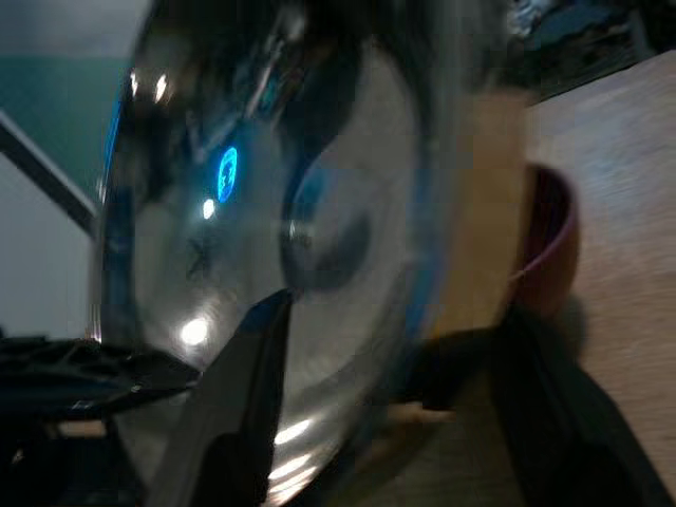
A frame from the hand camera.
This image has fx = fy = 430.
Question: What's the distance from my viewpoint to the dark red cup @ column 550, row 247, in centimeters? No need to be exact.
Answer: 15 cm

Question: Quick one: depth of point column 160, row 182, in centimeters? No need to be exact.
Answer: 23 cm

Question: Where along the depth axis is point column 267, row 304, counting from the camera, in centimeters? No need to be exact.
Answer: 10 cm

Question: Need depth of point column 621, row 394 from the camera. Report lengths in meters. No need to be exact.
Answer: 0.17 m

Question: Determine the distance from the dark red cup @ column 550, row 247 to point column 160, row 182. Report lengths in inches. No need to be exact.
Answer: 7 in

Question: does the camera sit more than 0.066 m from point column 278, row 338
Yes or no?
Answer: yes

